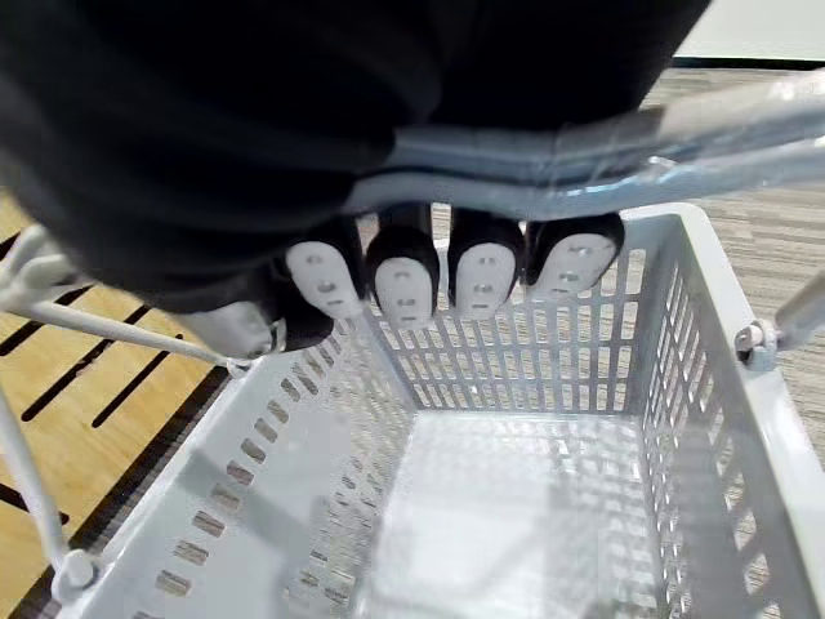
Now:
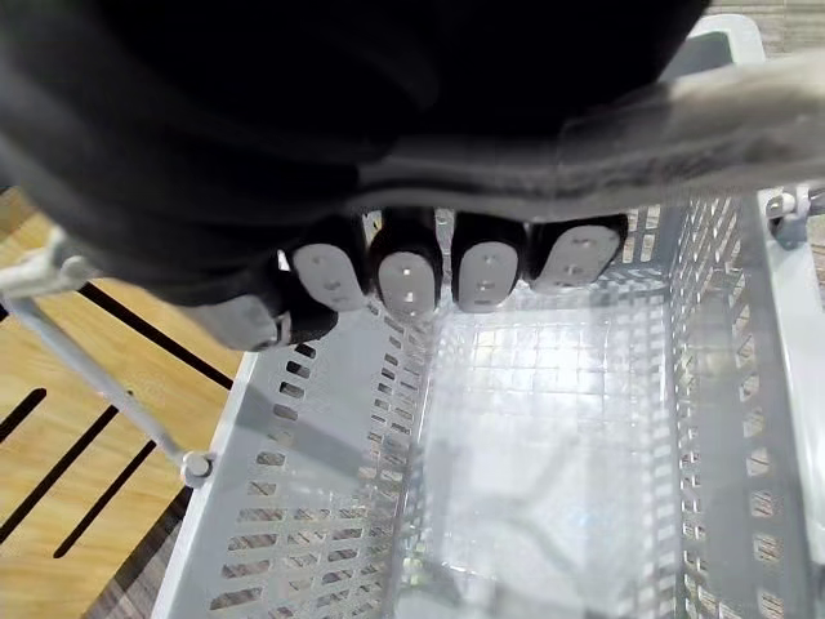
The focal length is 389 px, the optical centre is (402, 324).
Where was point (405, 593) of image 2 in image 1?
out of view
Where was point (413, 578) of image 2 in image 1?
out of view
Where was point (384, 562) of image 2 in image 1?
out of view
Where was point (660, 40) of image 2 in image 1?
on the gripper
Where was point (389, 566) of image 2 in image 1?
out of view
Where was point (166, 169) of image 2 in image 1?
on the gripper
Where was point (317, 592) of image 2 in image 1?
out of view
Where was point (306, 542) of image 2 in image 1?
out of view
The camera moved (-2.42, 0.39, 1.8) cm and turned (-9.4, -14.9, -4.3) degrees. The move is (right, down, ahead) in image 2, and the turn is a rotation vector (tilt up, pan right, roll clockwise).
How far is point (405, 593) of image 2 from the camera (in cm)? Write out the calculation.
Match in image 1: out of view, so can't triangulate
Estimated depth ~ 32.0 cm
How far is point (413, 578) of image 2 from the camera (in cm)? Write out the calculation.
Match in image 1: out of view, so can't triangulate
Estimated depth ~ 32.2 cm
